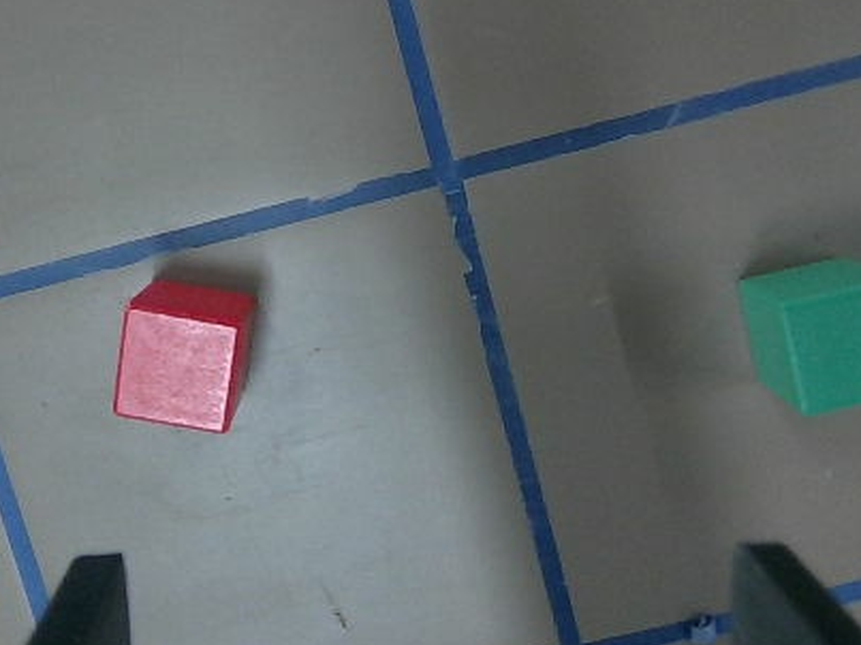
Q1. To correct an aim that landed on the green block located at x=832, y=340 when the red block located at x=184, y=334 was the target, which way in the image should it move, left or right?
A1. Left

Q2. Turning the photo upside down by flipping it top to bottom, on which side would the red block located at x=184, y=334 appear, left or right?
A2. Left

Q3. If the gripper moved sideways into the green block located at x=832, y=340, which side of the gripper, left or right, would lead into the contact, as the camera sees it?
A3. Right

